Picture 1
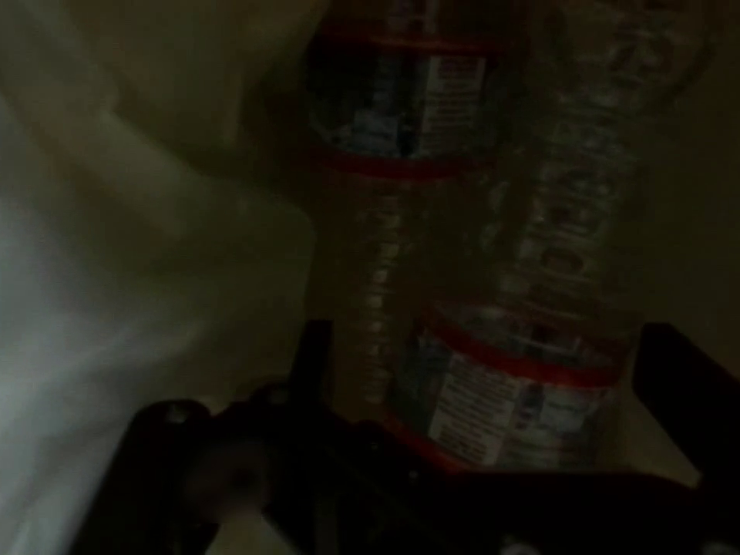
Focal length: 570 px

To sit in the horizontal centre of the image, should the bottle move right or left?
left
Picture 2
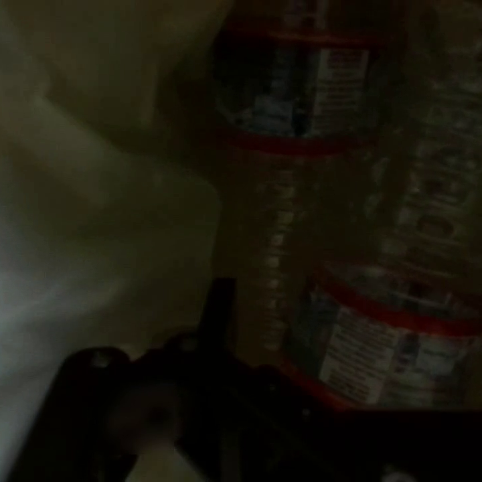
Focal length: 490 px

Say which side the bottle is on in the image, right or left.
right
